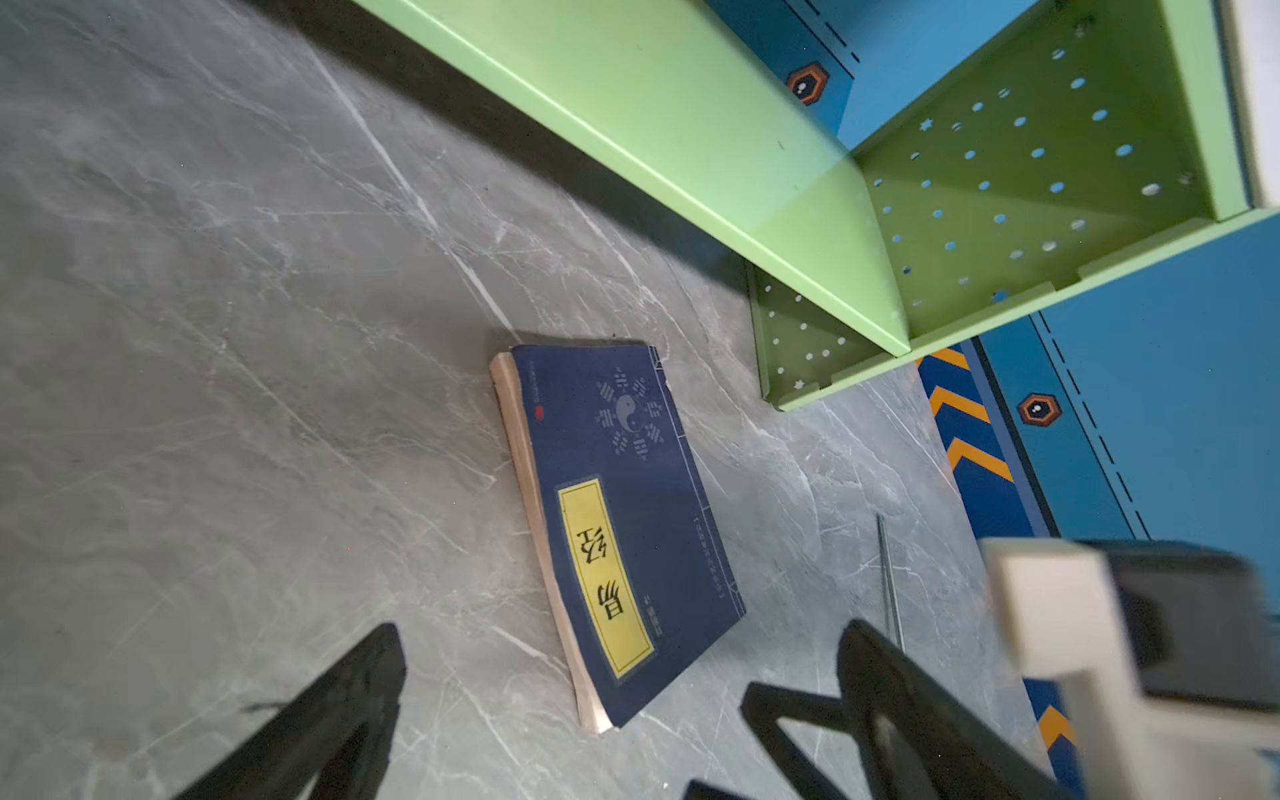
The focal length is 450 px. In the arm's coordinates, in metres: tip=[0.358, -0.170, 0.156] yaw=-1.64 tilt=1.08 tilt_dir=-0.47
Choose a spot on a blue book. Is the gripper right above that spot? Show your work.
Blue book: pixel (637, 576)
Going straight down, the gripper lands at: (425, 650)
Offset right in the image: about 0.105 m
Offset up in the image: about 0.033 m
Image right, in the arm's axes = (cos(yaw), sin(yaw)) = (cos(-1.64), sin(-1.64)) = (-0.069, -0.998)
Image up, in the arm's axes = (-sin(yaw), cos(yaw)) = (0.998, -0.069)
Move = offset right * image right + offset up * image up = 0.105 * (-0.069, -0.998) + 0.033 * (0.998, -0.069) = (0.026, -0.107) m
New position = tip + move = (0.358, -0.170) + (0.026, -0.107) = (0.384, -0.277) m
Length of the move = sqrt(0.026^2 + (-0.107)^2) = 0.110 m
Lined up (within 0.02 m)? 0.110 >= 0.02, so no
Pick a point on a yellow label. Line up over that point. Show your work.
Yellow label: pixel (593, 545)
Going straight down, the gripper lands at: (425, 650)
Offset right in the image: about 0.075 m
Offset up in the image: about 0.046 m
Image right, in the arm's axes = (cos(yaw), sin(yaw)) = (cos(-1.64), sin(-1.64)) = (-0.069, -0.998)
Image up, in the arm's axes = (-sin(yaw), cos(yaw)) = (0.998, -0.069)
Move = offset right * image right + offset up * image up = 0.075 * (-0.069, -0.998) + 0.046 * (0.998, -0.069) = (0.041, -0.078) m
New position = tip + move = (0.358, -0.170) + (0.041, -0.078) = (0.399, -0.248) m
Length of the move = sqrt(0.041^2 + (-0.078)^2) = 0.088 m
Lined up already (within 0.02 m)? 0.088 >= 0.02, so no
